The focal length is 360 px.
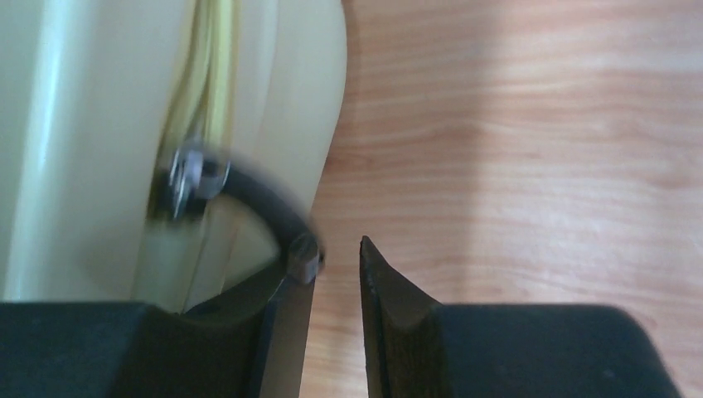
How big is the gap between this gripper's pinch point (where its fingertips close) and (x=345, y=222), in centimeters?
3.1

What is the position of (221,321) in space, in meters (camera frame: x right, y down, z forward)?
(-0.022, 0.022, 0.063)

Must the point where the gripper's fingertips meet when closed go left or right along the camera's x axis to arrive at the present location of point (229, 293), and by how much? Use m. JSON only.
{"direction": "left", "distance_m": 0.023}

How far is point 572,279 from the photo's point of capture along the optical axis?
0.471ft

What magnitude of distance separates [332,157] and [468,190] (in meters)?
0.067

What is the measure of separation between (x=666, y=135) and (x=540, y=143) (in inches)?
1.59

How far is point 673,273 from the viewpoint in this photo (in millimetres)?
131

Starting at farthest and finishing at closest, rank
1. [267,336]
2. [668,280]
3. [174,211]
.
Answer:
[668,280] > [174,211] > [267,336]

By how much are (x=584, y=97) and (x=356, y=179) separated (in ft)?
0.325

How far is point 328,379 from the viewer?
0.193 m

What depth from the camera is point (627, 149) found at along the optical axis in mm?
132

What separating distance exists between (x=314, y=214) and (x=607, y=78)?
137 millimetres

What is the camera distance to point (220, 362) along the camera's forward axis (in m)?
0.051

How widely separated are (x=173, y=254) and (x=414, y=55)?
12.6 centimetres

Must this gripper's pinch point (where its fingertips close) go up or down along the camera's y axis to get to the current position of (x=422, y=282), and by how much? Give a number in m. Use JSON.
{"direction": "down", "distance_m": 0.021}

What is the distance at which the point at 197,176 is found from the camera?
0.101m

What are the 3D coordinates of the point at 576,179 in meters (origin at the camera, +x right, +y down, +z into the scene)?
(0.090, -0.007, 0.140)

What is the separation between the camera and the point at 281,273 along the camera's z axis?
101mm

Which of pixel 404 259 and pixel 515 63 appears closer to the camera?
pixel 515 63

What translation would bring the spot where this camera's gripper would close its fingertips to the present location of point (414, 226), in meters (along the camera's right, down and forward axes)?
(0.037, -0.006, 0.017)

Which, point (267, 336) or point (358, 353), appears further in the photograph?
point (358, 353)

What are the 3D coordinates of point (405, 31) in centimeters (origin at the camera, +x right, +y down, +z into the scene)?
(2.6, -7.3, 15.8)

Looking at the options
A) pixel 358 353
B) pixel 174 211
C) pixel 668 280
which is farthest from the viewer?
pixel 358 353

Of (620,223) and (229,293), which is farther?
(620,223)

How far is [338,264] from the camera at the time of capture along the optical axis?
0.183m

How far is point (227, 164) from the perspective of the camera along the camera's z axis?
10.4 cm
